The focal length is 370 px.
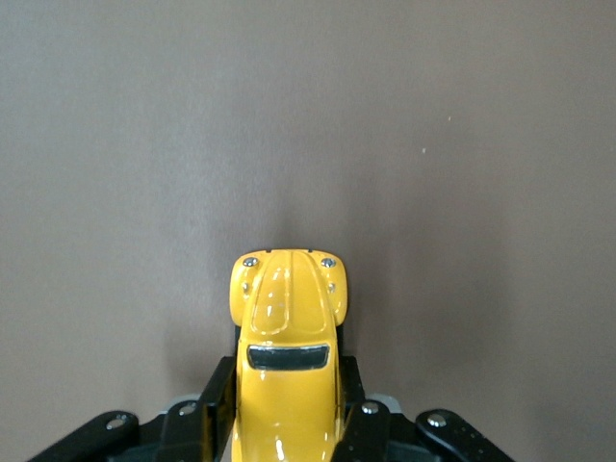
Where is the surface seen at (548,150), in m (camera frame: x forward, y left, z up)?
(0.170, -0.109, 0.039)

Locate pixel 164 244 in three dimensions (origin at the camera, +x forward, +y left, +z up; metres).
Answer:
(0.164, 0.065, -0.004)

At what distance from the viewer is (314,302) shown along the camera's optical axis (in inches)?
5.58

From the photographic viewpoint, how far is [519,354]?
16.9cm

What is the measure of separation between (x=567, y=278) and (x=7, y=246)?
0.25 metres

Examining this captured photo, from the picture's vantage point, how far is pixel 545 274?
17.0 centimetres

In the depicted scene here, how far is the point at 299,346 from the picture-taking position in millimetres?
136

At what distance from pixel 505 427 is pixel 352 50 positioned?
0.606 ft

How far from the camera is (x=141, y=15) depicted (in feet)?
0.54

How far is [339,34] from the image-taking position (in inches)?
6.52

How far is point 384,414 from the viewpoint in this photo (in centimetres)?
11.3

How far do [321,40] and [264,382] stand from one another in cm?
14.4

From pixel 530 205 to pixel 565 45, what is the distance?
7.5 cm

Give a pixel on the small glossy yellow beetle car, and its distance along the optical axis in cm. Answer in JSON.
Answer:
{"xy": [287, 361], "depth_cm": 13.4}

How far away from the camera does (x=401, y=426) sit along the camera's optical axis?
0.11 meters
